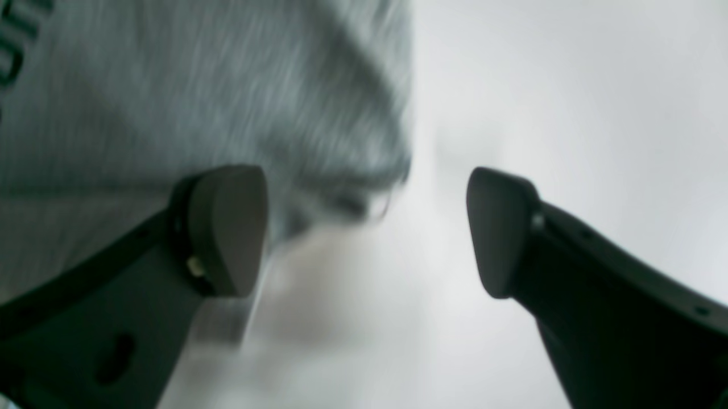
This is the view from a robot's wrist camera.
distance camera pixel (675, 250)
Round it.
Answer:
About 9 inches.
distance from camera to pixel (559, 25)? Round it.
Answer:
About 8 inches.
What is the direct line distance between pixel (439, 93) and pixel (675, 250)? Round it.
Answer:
About 8 inches.
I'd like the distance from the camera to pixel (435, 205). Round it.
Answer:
About 7 inches.
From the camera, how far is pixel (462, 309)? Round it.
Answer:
About 8 inches.
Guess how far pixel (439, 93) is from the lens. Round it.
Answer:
About 8 inches.
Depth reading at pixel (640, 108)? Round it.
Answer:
About 9 inches.
